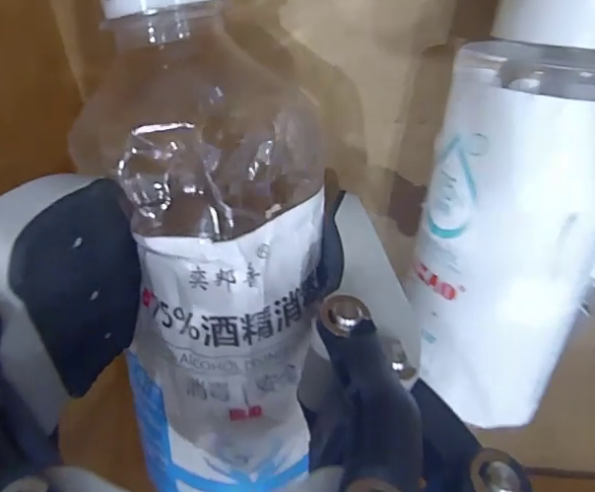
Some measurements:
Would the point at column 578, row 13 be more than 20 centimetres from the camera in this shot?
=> No
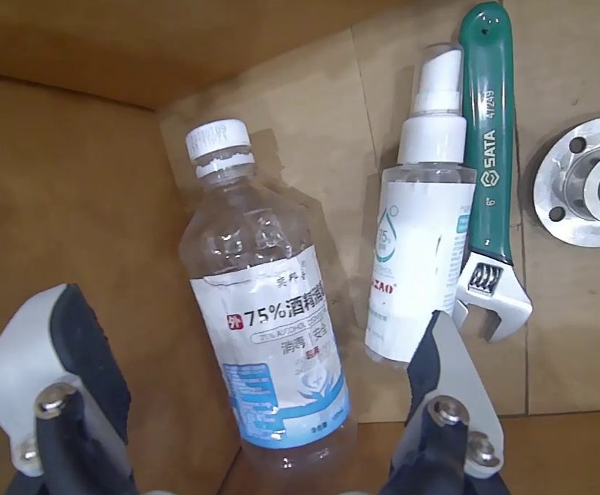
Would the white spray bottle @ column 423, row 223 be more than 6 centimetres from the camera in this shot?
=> Yes
